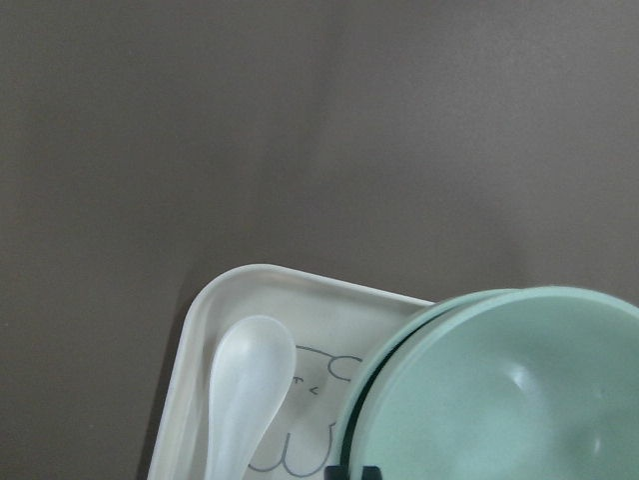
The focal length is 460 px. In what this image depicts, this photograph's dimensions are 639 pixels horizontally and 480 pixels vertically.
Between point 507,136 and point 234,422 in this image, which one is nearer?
point 234,422

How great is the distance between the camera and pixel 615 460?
186mm

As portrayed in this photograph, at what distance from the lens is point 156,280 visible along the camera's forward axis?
0.709 ft

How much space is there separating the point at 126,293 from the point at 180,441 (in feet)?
0.240

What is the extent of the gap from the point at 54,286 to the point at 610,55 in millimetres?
297

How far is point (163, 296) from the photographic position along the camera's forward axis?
0.217 metres

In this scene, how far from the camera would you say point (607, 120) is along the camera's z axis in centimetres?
24.1

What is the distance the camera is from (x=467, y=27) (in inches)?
9.06

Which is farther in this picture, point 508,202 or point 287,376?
point 508,202

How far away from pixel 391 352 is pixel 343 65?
0.448ft

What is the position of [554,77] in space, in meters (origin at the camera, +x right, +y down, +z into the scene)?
(0.120, -0.084, 0.236)

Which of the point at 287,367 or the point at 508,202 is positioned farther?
the point at 508,202

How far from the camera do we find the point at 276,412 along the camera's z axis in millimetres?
211

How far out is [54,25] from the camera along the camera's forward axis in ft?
0.681

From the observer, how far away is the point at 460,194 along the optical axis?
232mm

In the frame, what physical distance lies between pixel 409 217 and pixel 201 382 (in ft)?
0.417

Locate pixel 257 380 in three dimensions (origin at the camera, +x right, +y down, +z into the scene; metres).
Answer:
(-0.028, 0.062, 0.208)

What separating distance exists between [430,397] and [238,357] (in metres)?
0.084

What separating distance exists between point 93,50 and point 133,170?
57 mm

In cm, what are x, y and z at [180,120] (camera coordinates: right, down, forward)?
(-6.5, -5.7, 21.5)

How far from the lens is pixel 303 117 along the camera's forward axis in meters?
0.222
